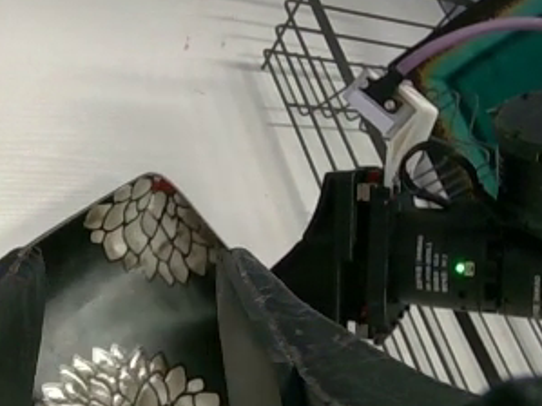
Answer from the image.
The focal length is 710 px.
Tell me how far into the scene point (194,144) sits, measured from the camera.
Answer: 0.572m
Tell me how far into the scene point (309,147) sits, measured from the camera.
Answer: 0.658m
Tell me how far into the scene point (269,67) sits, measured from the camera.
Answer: 0.685m
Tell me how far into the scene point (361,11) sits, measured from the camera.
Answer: 0.844m
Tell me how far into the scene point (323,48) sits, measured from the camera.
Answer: 0.755m
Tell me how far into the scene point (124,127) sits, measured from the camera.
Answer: 0.534m
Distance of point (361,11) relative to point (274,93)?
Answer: 0.234m
